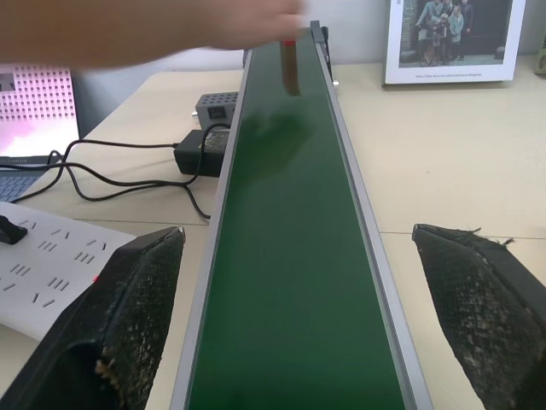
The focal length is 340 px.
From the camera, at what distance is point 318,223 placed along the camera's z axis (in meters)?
0.187

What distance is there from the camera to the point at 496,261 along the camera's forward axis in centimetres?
6.9

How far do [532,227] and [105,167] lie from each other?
1.506 ft

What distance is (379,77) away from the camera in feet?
1.791

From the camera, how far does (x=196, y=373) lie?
0.129m

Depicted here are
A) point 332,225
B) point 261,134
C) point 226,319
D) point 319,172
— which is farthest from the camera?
point 261,134

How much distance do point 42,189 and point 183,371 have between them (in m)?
0.382

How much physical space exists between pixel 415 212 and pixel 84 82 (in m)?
0.727

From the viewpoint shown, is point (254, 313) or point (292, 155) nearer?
point (254, 313)

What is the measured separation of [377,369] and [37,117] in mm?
870

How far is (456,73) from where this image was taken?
0.474 metres

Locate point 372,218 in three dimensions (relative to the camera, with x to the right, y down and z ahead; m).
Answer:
(0.055, 0.007, 0.187)

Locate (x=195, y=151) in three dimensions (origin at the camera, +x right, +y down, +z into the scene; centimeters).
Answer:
(-8.3, -5.9, 37.1)

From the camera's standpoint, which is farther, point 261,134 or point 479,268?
point 261,134

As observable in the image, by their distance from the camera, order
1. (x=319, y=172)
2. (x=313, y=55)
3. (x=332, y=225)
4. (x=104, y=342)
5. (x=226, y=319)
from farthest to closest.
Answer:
1. (x=313, y=55)
2. (x=319, y=172)
3. (x=332, y=225)
4. (x=226, y=319)
5. (x=104, y=342)

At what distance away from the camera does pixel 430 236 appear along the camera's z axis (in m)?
0.093

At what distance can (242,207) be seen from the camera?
0.661 ft

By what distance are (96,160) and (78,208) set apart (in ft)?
0.314

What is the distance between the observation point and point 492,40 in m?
0.457

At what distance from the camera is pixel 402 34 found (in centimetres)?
48.0

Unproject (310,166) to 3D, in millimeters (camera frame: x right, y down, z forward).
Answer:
(26, -27, 229)

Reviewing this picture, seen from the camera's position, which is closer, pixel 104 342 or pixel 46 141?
pixel 104 342

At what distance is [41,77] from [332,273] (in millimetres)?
806
